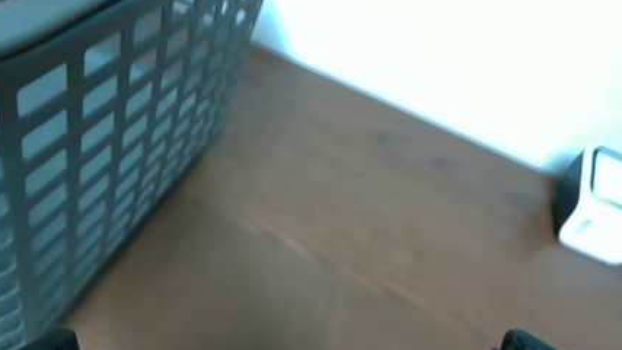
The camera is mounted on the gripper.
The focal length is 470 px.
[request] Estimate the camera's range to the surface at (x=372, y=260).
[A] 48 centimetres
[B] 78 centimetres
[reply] [A] 48 centimetres
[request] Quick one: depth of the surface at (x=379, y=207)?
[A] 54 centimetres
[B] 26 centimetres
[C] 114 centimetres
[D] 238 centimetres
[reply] [A] 54 centimetres
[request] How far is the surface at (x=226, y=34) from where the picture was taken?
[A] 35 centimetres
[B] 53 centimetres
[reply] [A] 35 centimetres
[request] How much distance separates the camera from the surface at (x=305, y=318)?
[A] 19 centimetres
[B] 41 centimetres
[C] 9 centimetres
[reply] [B] 41 centimetres
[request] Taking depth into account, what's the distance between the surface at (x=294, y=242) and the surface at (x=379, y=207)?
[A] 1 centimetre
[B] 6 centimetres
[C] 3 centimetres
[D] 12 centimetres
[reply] [D] 12 centimetres
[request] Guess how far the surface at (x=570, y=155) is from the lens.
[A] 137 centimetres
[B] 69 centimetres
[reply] [B] 69 centimetres
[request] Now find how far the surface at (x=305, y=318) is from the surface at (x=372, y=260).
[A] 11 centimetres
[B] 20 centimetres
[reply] [A] 11 centimetres
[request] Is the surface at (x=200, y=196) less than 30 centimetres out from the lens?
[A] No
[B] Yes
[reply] [A] No
